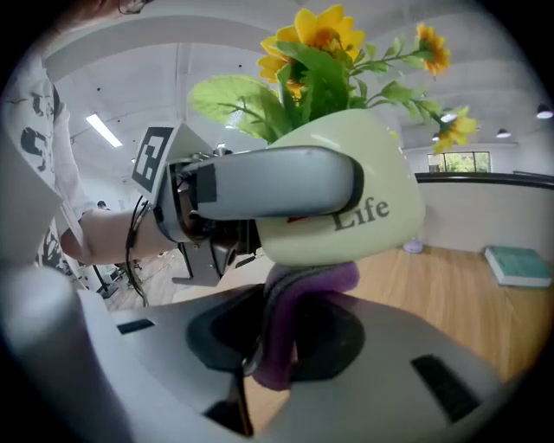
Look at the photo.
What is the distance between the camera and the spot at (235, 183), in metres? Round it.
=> 0.06 m.
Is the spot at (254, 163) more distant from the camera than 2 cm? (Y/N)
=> Y.
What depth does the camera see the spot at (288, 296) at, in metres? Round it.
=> 0.07 m.
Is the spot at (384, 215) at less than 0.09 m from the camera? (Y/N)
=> Y.
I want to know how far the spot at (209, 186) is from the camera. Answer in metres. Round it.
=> 0.06 m.
